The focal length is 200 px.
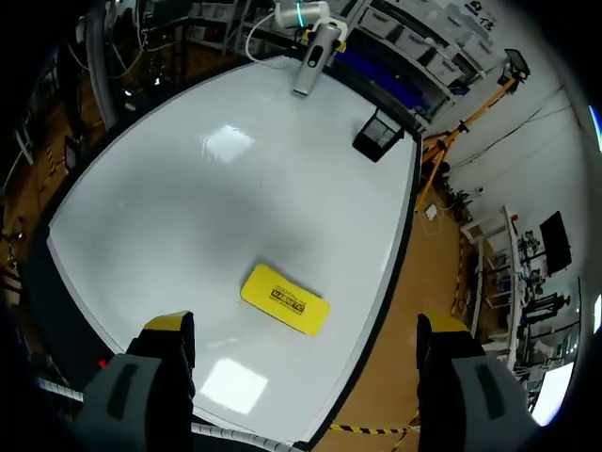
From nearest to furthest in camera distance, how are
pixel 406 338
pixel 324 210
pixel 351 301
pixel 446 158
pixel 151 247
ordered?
1. pixel 151 247
2. pixel 351 301
3. pixel 324 210
4. pixel 406 338
5. pixel 446 158

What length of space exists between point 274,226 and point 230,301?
0.122 m

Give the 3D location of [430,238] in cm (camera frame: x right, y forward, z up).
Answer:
(120.2, 164.8, -8.0)

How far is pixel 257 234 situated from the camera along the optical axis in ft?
0.891

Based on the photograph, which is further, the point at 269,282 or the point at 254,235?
the point at 254,235

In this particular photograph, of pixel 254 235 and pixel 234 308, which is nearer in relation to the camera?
pixel 234 308

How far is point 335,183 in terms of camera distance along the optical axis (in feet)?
1.172

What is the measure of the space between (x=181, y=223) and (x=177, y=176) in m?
0.082

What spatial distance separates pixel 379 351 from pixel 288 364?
3.909 ft

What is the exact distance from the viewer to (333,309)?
27.1 cm

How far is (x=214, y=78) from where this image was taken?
35.9 centimetres

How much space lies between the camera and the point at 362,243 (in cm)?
33.1

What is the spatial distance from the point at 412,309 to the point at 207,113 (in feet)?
5.431

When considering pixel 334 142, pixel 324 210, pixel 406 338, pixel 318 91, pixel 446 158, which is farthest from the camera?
pixel 446 158

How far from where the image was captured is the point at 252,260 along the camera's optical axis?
0.257 meters

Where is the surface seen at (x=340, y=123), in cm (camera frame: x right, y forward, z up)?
(8.5, 44.0, 26.6)

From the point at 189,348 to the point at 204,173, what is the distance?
272 mm

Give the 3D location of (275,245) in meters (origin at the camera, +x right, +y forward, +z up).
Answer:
(-0.043, 0.276, -0.021)

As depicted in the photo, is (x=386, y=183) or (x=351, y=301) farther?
(x=386, y=183)

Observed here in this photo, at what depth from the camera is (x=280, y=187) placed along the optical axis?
0.312 metres

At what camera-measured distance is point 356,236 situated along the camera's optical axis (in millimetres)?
331

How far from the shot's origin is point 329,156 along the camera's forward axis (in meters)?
0.378

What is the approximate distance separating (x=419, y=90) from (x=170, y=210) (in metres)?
2.226
